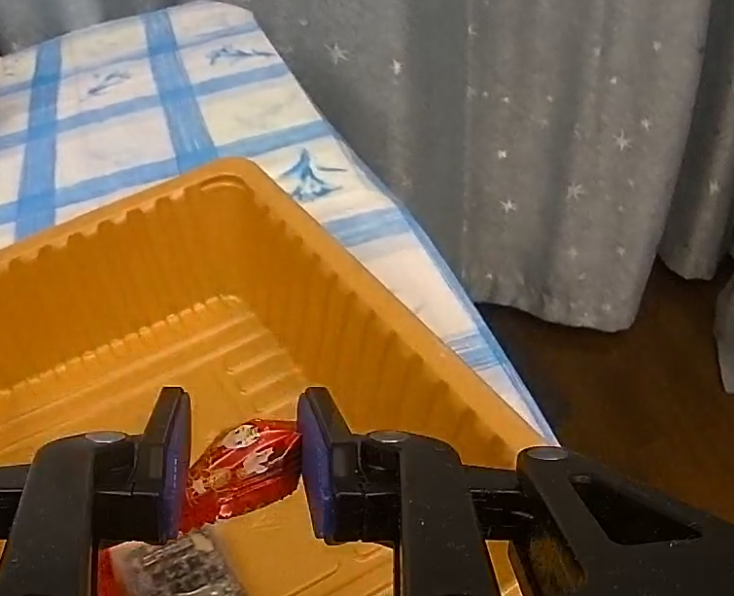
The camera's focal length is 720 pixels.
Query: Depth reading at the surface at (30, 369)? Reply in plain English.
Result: Estimated at 0.346 meters.
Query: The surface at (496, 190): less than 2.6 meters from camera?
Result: Yes.
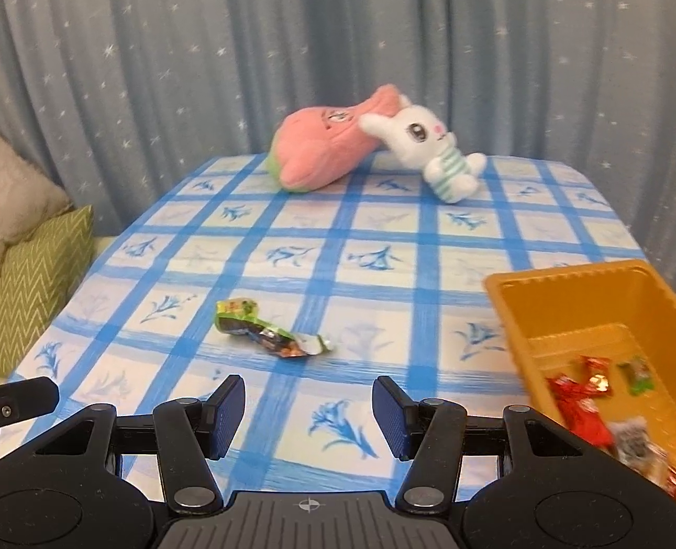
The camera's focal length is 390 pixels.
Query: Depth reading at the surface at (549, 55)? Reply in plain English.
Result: Estimated at 0.632 meters.
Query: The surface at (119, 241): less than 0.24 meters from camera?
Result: No.
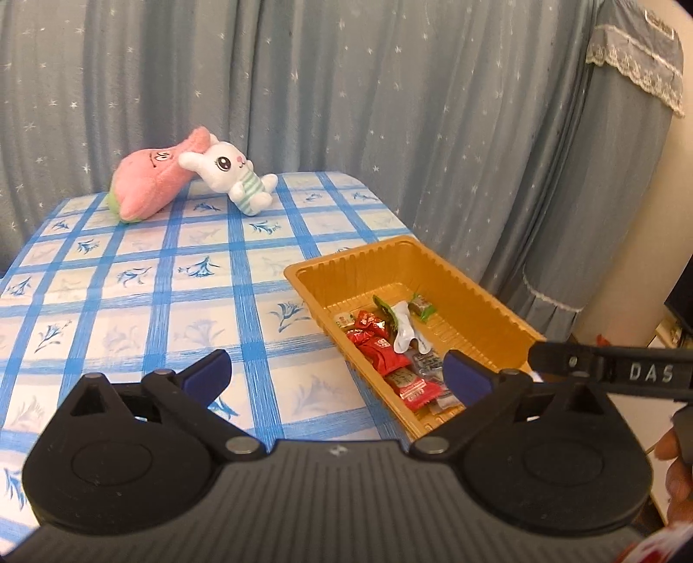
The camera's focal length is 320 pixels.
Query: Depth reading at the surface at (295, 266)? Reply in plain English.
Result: Estimated at 0.396 meters.
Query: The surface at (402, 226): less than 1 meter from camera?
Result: Yes.
